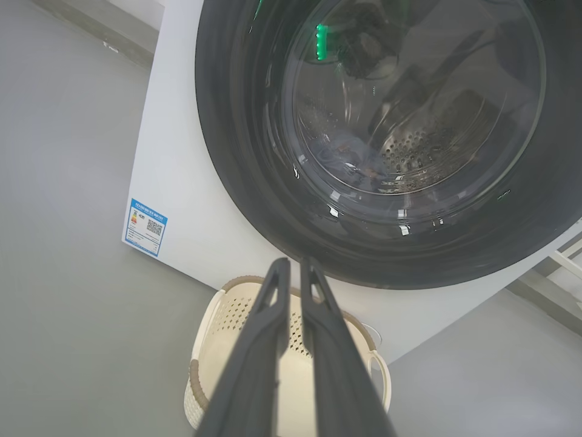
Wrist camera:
Along the camera's viewing axis, the spot at pixel 173,197 is 0.469m out.
Relative to the camera, the spot at pixel 393,293 sits at a depth of 0.479m.
Relative to the camera, the spot at pixel 413,261 sits at a depth of 0.394m.
The spot at pixel 429,268 sits 0.390m from the camera.
